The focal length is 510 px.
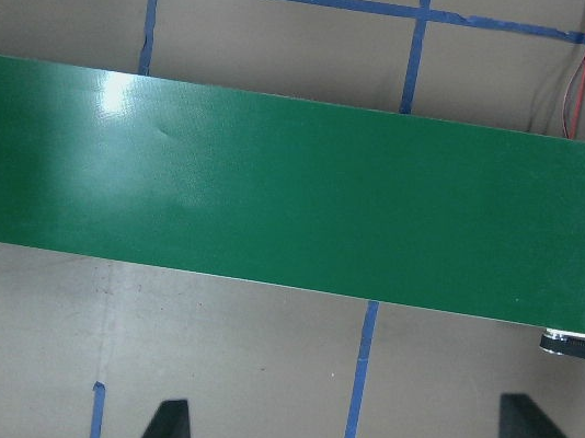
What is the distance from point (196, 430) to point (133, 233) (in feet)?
0.710

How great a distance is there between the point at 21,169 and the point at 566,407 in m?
0.531

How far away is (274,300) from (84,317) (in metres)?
0.184

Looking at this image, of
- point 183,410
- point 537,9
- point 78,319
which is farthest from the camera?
point 78,319

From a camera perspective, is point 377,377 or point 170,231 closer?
point 170,231

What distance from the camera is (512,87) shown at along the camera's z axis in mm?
455

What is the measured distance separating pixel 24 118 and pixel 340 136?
252 mm

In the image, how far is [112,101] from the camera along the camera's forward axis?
40.6 centimetres

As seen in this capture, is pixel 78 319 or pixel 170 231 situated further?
pixel 78 319

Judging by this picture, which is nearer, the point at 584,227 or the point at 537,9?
the point at 584,227

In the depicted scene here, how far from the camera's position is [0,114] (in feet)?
1.353

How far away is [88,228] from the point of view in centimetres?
41.5

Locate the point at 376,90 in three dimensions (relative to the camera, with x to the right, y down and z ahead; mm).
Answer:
(76, -117, 462)

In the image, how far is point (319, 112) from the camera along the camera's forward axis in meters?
0.395

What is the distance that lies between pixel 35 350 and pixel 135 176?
225 millimetres

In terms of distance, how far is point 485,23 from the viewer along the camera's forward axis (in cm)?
45.2

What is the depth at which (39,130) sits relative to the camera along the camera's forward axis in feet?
1.350

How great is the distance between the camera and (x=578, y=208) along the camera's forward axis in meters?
0.390

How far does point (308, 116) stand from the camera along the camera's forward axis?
39.6 centimetres

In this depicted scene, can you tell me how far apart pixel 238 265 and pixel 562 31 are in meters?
0.352

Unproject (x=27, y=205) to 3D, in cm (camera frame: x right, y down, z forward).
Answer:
(-21.4, -1.1, 41.7)

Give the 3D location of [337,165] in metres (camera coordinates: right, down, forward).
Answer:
(0.036, -0.041, 0.398)

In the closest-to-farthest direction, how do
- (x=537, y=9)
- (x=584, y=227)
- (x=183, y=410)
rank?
1. (x=183, y=410)
2. (x=584, y=227)
3. (x=537, y=9)
